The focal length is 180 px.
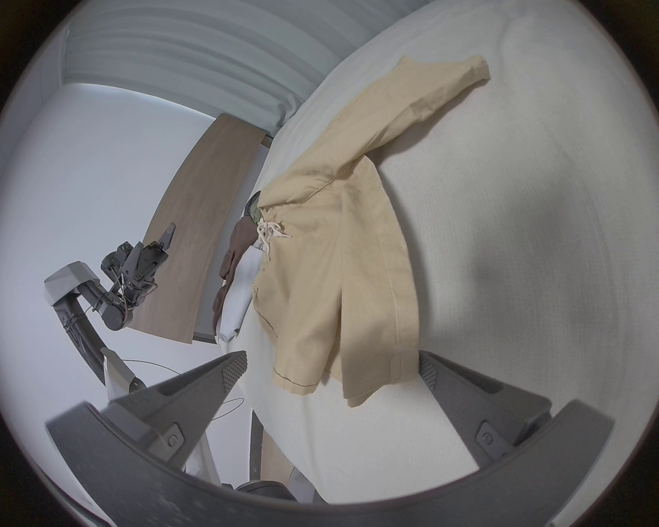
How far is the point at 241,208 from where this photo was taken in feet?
3.295

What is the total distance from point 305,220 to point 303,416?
0.788 feet

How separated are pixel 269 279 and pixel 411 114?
0.296 metres

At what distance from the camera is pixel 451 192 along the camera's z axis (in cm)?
11.1

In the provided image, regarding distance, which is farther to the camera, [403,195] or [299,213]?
[299,213]

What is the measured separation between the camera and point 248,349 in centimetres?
33.6

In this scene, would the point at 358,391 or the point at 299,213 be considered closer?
the point at 358,391

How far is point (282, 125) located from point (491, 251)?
1471mm

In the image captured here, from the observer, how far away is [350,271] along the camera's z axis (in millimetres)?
111

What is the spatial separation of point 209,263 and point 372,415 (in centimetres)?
101.7

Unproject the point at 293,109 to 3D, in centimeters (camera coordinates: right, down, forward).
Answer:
(-24.7, -105.7, 97.0)

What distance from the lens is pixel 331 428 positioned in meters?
0.132

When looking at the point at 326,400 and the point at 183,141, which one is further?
the point at 183,141

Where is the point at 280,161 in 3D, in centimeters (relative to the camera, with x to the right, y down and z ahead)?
(-19.0, -40.2, 62.3)

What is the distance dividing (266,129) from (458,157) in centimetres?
147.4

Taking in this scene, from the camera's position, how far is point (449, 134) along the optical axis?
0.117 metres

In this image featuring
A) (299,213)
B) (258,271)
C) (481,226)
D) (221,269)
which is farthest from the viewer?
(221,269)

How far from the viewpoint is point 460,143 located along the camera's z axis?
0.108m

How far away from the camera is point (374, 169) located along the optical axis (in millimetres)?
145

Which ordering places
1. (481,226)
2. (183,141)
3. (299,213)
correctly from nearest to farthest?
1. (481,226)
2. (299,213)
3. (183,141)

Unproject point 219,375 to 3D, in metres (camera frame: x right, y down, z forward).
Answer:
(-0.049, 0.050, 0.064)

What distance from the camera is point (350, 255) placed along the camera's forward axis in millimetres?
115

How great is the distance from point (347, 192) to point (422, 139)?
3.80 inches
